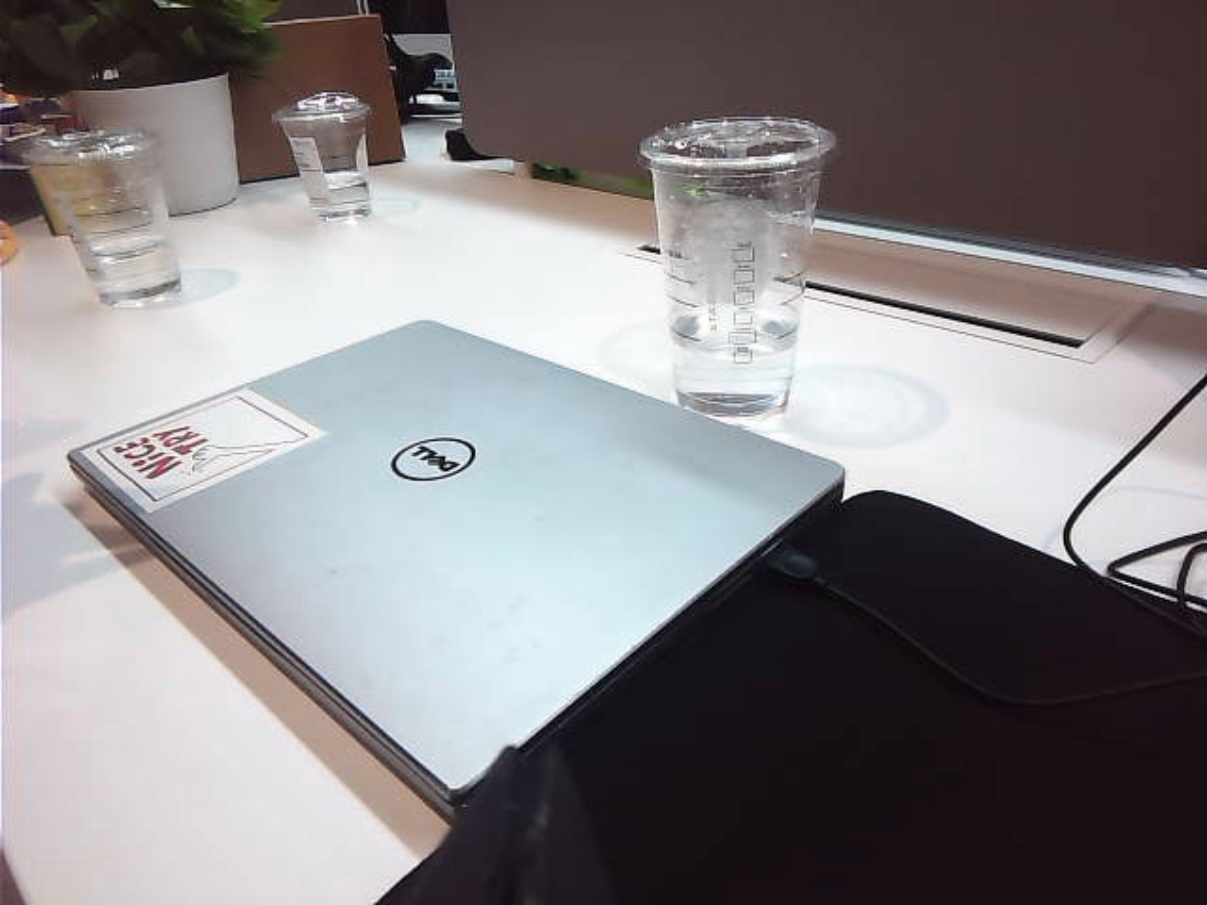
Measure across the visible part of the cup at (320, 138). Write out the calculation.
Real span ~ 12.2 cm
Edges: (320, 93), (322, 219)
Apparent span = sqrt((322 - 320)**2 + (219 - 93)**2) = 126 px
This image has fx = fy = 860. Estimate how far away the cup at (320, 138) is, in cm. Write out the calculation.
Distance from the camera = focal length * real span / apparent span = 860 * 12.2 / 126 = 83.3 cm
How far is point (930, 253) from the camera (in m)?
0.701
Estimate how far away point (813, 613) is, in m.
0.321
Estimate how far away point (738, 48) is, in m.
0.751
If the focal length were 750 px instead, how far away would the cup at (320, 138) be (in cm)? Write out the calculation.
Distance from the camera = focal length * real span / apparent span = 750 * 12.2 / 126 = 72.6 cm
